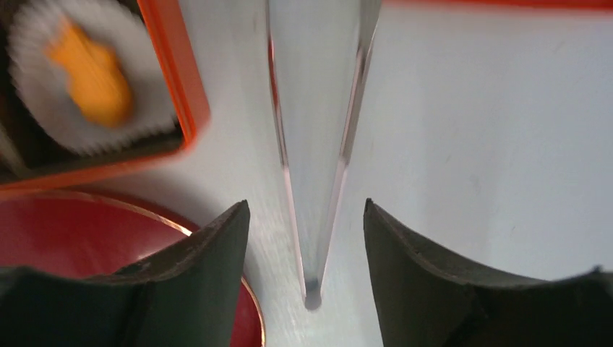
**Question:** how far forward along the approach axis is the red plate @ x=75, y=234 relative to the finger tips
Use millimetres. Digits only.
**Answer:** 37

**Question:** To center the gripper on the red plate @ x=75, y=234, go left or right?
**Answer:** left

